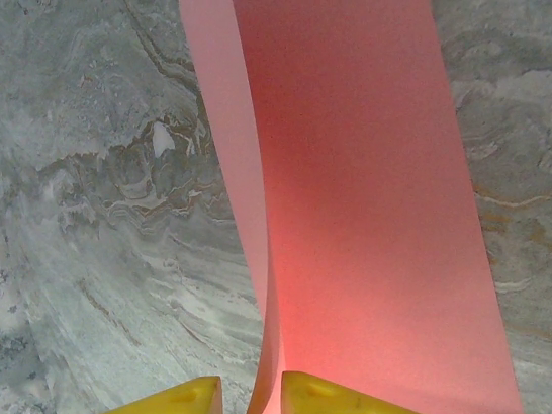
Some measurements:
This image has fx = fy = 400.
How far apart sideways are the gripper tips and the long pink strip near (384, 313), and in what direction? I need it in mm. right 45
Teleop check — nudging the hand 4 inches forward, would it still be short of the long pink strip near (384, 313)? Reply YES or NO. NO.
